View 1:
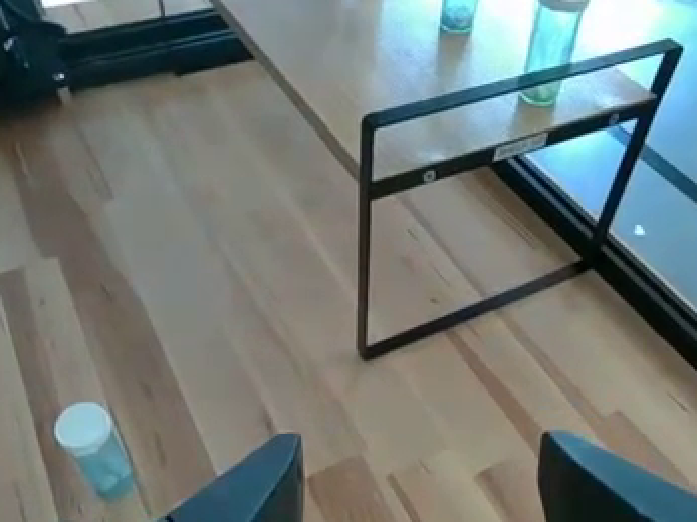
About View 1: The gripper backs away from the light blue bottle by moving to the right.
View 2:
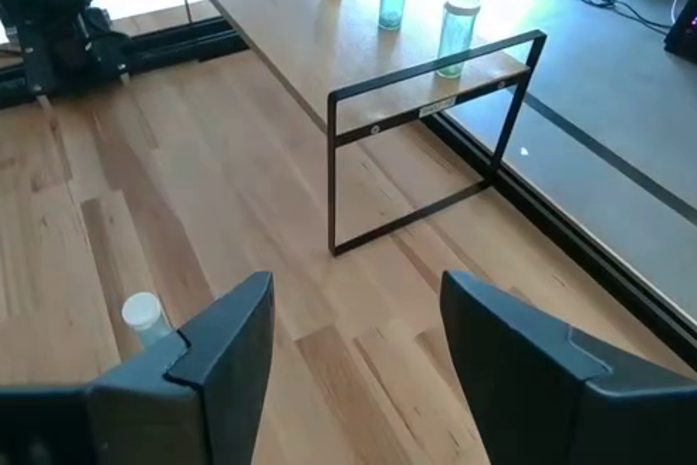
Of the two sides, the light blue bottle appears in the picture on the right.
